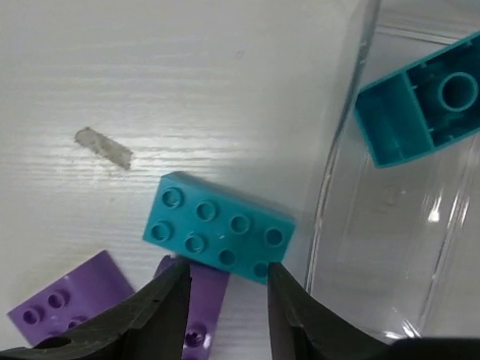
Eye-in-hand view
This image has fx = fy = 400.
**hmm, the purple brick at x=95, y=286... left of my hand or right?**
Pretty sure it's left.

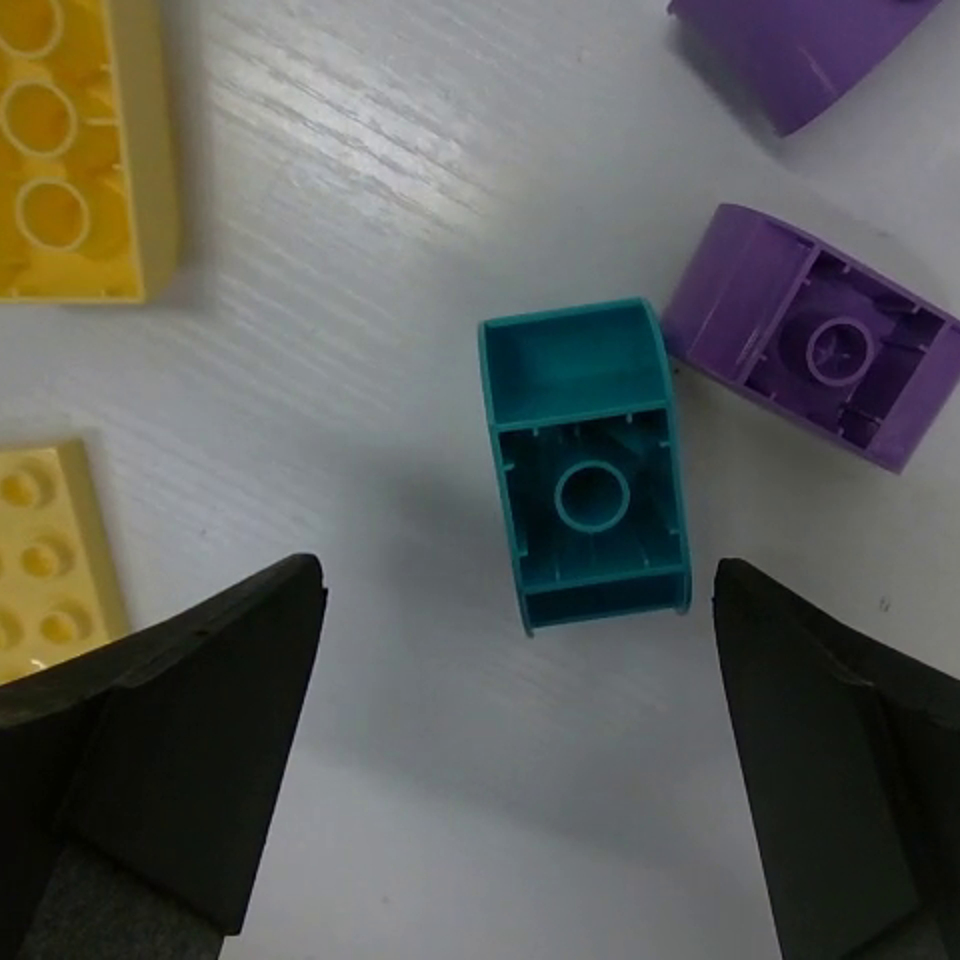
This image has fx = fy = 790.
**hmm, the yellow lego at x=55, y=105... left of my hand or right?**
Pretty sure it's left.

